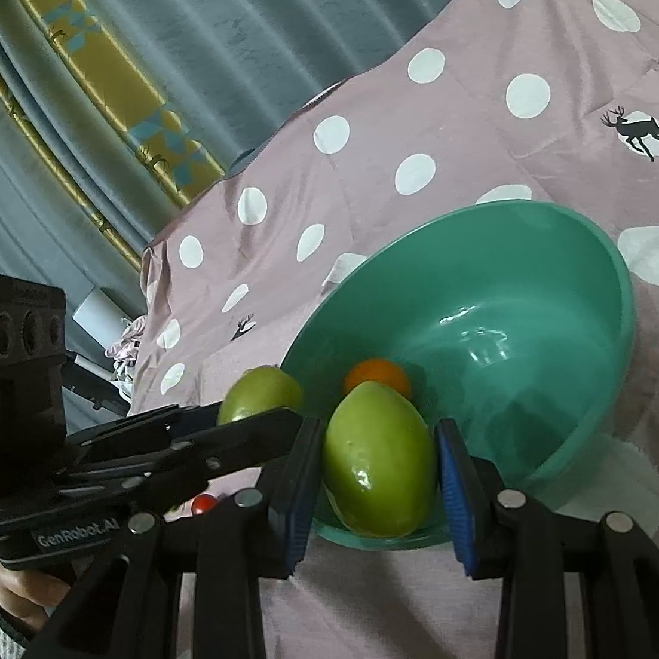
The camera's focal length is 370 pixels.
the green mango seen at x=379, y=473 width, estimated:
33 mm.
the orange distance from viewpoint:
234 mm.
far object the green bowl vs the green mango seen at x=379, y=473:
The green bowl.
